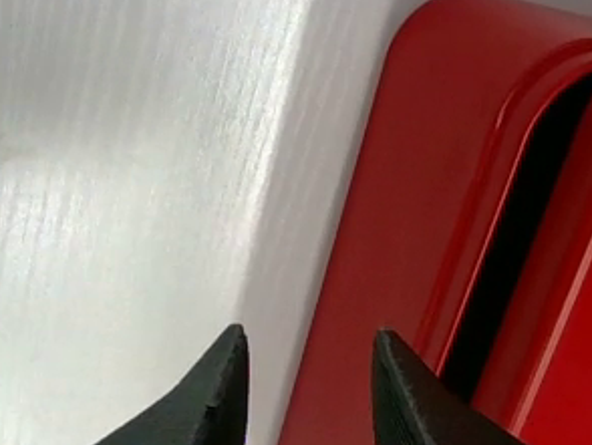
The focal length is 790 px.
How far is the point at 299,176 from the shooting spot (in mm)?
211

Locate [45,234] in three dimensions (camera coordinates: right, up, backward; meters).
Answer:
(-0.061, -0.003, -0.194)

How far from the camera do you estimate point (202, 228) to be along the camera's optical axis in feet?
0.684

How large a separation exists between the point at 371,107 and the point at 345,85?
0.034 feet

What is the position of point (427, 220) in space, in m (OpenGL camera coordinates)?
(0.030, 0.000, -0.180)

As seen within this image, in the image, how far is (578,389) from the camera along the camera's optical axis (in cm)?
17.6

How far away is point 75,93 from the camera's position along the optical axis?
7.18 inches

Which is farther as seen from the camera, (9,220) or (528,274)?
(9,220)

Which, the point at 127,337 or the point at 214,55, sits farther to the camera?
the point at 127,337

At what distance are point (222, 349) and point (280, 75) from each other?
8.7cm

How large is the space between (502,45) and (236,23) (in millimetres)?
62

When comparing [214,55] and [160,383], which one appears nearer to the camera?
[214,55]

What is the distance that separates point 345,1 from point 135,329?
4.00 inches

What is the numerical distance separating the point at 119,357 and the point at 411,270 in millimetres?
86

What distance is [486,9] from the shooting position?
18.6cm

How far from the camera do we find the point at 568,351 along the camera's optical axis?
0.553 feet

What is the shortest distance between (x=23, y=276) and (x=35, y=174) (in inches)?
1.07

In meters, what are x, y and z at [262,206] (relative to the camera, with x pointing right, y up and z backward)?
(-0.009, 0.004, -0.211)

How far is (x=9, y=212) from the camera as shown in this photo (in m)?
0.189

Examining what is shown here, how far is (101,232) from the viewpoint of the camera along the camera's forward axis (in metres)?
0.199

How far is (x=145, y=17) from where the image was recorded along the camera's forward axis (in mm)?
180

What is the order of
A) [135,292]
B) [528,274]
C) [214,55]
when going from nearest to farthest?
[528,274] < [214,55] < [135,292]

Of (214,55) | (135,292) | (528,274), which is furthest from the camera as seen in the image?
(135,292)
